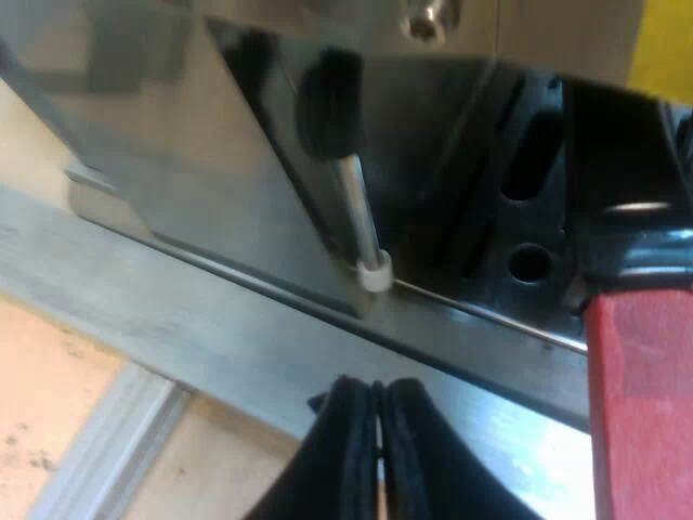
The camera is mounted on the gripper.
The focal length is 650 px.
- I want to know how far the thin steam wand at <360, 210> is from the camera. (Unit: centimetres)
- 22.3 centimetres
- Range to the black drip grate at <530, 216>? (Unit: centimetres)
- 29.5 centimetres
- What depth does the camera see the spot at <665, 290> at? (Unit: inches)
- 5.3 inches
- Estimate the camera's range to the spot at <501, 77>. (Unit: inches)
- 13.1 inches
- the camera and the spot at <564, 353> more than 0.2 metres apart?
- yes
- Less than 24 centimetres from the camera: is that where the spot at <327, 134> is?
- yes
